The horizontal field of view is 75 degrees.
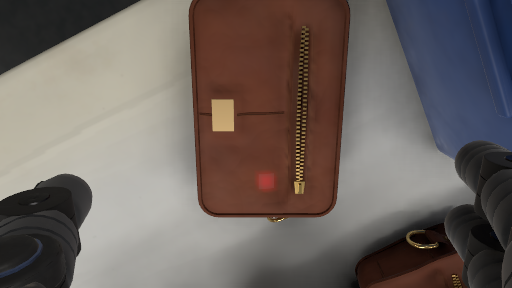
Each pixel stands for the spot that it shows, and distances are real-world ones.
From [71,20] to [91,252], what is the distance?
2.933 feet

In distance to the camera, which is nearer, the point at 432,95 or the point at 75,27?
the point at 432,95

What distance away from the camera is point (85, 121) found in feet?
1.100

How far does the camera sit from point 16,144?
1.124ft

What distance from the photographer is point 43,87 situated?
32.6cm

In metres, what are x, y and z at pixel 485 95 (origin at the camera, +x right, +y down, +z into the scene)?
(0.146, -0.031, 0.214)

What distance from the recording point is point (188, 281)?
38.6 centimetres

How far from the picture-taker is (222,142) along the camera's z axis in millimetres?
282

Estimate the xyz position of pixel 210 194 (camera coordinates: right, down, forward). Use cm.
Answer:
(-3.9, 4.4, 29.1)

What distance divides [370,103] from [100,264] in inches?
13.43

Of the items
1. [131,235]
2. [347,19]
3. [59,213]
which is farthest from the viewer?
[131,235]

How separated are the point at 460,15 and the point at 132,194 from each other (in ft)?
1.065

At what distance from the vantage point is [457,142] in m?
0.284

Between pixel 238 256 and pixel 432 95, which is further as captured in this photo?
pixel 238 256

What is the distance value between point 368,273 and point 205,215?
18.0 centimetres

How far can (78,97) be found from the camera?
1.079 feet

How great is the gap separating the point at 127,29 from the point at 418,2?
246 mm

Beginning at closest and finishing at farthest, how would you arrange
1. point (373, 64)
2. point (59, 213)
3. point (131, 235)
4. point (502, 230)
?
point (502, 230) < point (59, 213) < point (373, 64) < point (131, 235)

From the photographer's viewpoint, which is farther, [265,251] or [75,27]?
[75,27]

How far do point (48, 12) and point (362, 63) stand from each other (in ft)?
3.463

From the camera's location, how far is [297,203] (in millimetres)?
297

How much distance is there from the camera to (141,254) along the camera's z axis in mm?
377

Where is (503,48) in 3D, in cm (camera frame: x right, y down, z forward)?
(13.1, -5.1, 17.8)
